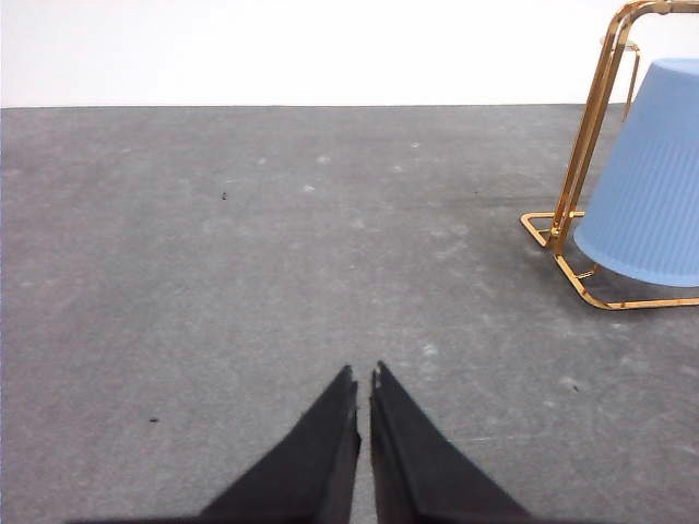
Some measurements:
The surface at (494, 82) vs the surface at (19, 280): is the first one farther from the camera?
Answer: Yes
Which is more close to camera, the surface at (117, 457) or the surface at (323, 261)?
Answer: surface at (117, 457)
What's the distance to the surface at (451, 238) from the camera position? Answer in metres. No need to be exact. Just the number.
Answer: 0.41
Estimate the camera's range to the surface at (629, 504). Answer in metres. No need to be exact. Just the number.
Answer: 0.22
